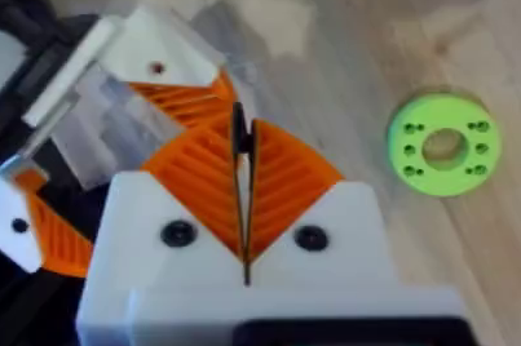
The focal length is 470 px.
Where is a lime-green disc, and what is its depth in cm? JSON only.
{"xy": [437, 115], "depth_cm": 38.9}
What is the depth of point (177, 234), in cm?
13.9
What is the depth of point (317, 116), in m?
0.42
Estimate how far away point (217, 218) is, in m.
0.15
